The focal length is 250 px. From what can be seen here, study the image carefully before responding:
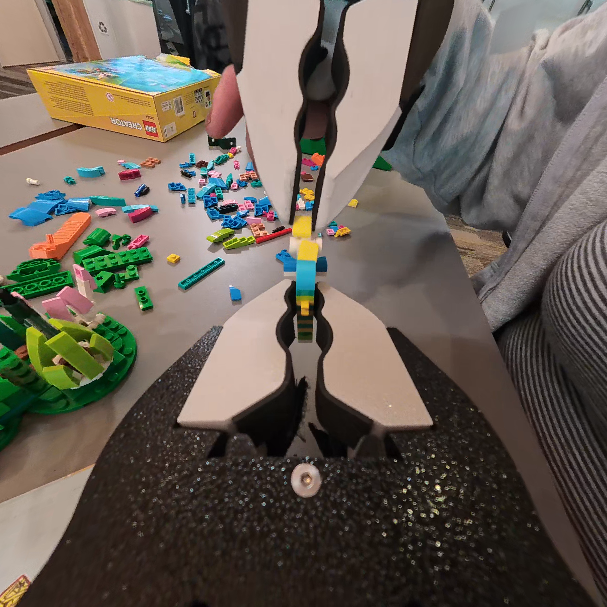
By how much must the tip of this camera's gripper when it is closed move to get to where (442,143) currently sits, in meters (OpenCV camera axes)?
(0.123, -0.133, 0.083)

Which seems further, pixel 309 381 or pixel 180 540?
pixel 309 381

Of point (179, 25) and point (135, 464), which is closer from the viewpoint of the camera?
point (135, 464)

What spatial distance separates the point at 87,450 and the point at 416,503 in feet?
0.54

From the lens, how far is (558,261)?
0.18 m

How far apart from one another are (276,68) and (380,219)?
0.908 ft

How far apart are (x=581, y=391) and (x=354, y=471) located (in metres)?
0.19

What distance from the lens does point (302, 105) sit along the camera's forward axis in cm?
9.5

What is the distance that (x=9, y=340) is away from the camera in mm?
144

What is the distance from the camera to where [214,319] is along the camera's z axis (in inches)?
7.85

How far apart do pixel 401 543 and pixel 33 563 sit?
0.16 metres

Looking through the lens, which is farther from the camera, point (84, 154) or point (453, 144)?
point (84, 154)

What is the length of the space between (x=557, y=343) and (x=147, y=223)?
360 millimetres

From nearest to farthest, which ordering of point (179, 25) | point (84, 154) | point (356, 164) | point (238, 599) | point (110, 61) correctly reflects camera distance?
point (238, 599), point (356, 164), point (84, 154), point (110, 61), point (179, 25)

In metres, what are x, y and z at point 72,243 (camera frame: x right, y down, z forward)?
(-0.209, -0.054, 0.230)

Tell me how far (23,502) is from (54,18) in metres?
5.93

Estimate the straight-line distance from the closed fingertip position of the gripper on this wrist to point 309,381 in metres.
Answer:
0.07

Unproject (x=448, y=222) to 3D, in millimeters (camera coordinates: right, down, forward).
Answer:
(1079, -605, 1892)

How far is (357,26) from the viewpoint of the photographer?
95mm

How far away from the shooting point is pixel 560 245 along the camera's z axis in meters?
0.18

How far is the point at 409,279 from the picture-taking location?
267 mm

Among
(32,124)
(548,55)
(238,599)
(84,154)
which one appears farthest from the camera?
(32,124)

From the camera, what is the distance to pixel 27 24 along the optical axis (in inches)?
119.17

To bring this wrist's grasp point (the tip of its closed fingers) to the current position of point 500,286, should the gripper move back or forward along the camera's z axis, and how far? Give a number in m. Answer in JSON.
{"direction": "forward", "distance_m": 0.089}

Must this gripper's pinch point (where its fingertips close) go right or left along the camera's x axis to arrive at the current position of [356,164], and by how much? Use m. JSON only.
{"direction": "right", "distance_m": 0.021}

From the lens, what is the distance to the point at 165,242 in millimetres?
252

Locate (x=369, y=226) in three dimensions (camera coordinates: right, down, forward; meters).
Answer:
(0.085, -0.100, 0.328)
